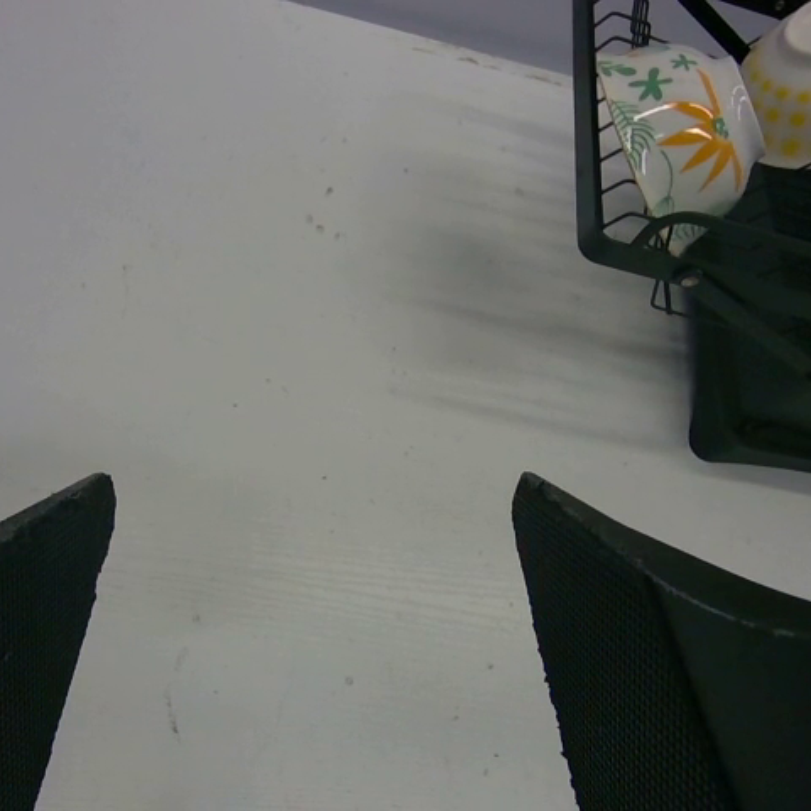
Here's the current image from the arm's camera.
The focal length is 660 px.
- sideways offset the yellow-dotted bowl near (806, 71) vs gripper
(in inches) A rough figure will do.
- Right 11in
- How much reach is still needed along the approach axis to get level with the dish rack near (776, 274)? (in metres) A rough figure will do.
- Approximately 0.18m
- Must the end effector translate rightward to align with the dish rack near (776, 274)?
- Yes
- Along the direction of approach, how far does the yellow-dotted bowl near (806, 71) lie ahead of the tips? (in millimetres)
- Approximately 327mm
